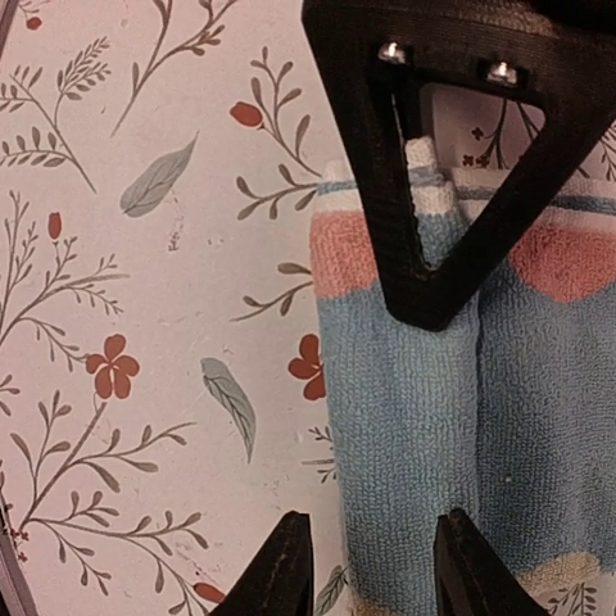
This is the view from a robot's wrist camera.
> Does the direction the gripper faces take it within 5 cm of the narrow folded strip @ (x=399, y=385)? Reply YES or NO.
YES
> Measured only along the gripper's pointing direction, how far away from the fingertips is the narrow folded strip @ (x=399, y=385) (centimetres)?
2.6 cm
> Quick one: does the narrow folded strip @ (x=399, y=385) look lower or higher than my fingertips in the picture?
higher
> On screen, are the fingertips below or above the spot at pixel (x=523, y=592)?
above
